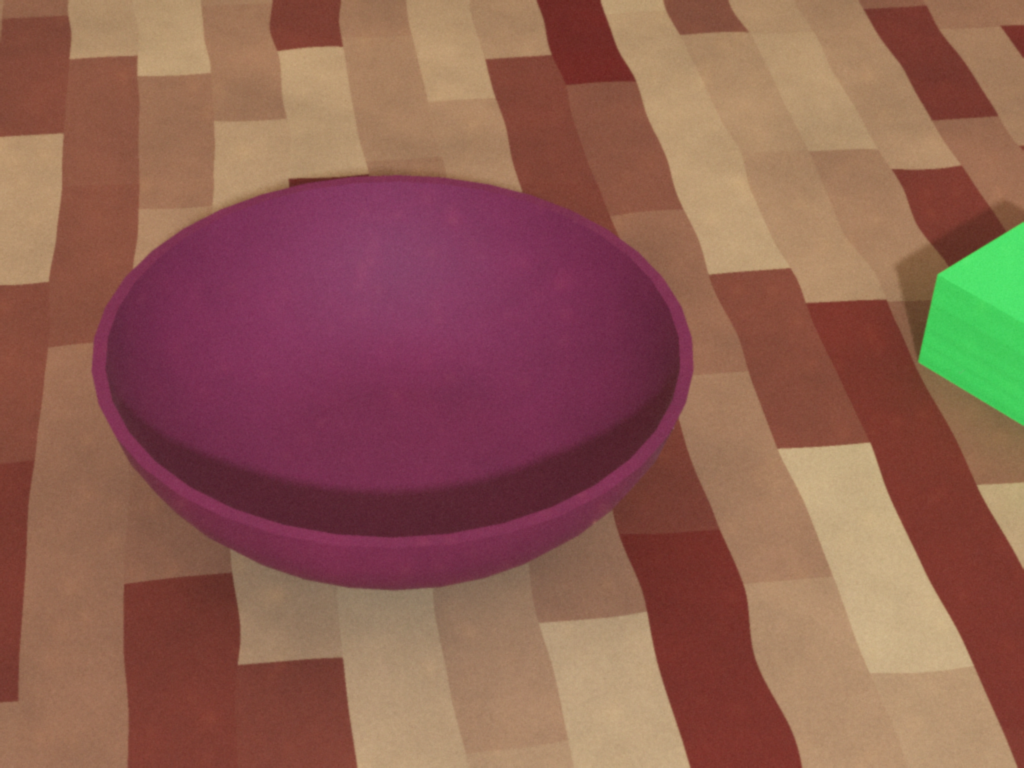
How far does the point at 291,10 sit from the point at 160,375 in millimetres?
224

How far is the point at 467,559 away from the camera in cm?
36.6

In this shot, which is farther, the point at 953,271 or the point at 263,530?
the point at 953,271

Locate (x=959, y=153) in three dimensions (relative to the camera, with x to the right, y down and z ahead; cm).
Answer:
(13.7, -7.0, 55.6)

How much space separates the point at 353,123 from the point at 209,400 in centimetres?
15.0

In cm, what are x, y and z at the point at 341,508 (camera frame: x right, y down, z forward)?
(-3.9, 2.9, 42.0)

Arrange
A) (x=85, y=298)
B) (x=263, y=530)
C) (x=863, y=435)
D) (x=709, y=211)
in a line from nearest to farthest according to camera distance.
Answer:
(x=263, y=530), (x=863, y=435), (x=85, y=298), (x=709, y=211)

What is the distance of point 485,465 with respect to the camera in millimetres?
433

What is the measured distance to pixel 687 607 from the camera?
0.41 meters

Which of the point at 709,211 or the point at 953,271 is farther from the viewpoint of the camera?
the point at 709,211

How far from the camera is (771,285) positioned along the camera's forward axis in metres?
0.50

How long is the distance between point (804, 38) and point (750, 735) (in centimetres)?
30.3

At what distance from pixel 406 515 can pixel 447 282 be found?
0.07 m

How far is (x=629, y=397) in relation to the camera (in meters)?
0.43

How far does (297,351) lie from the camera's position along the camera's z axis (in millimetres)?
456

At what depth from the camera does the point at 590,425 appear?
43.4cm

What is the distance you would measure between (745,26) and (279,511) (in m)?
0.28

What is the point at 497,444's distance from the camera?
1.441ft

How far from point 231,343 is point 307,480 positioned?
4.4 centimetres

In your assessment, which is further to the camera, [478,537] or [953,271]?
[953,271]

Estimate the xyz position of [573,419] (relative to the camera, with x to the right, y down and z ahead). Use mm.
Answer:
(15, 9, 439)

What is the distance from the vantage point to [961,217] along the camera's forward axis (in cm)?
52.9

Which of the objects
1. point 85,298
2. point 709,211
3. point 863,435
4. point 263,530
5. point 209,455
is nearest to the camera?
point 263,530
